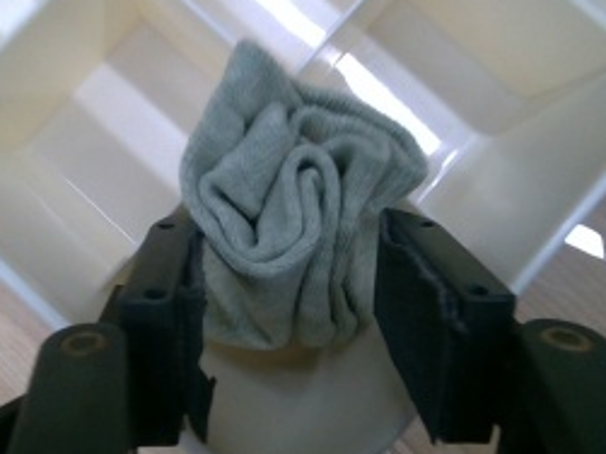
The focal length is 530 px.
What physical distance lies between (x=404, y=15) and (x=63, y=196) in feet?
0.411

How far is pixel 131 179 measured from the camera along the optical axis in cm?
16.4

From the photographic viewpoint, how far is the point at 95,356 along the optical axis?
0.062 m

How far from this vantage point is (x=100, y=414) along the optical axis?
0.053m

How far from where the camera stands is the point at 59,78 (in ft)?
0.487

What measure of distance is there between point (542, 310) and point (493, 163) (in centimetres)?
5.2

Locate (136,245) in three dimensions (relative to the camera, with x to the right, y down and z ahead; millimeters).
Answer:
(-53, 6, 163)

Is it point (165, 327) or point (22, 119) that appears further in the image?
point (22, 119)

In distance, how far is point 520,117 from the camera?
0.172m

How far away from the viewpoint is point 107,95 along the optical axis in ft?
0.536

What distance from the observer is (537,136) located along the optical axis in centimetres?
14.8

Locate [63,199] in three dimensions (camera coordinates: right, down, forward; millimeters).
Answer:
(-77, -9, 160)

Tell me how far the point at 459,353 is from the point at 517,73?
125 millimetres

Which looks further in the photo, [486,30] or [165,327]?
[486,30]

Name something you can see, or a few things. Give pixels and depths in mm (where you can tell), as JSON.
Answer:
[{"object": "sock", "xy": [295, 204]}, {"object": "box", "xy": [37, 131], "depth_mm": 160}]

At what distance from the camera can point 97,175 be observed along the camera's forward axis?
16.3cm

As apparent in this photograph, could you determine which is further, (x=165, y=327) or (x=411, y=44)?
(x=411, y=44)
